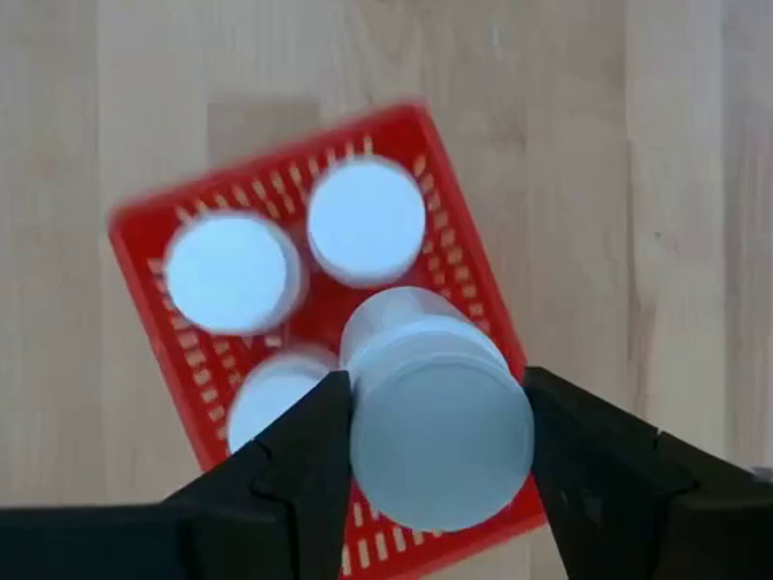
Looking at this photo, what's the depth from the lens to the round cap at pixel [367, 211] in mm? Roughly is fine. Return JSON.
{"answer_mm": 173}

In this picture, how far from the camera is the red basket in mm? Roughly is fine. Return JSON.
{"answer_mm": 187}

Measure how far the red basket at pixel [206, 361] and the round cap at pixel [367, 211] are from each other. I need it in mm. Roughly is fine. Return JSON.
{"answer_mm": 79}

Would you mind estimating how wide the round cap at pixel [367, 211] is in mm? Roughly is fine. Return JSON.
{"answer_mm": 38}

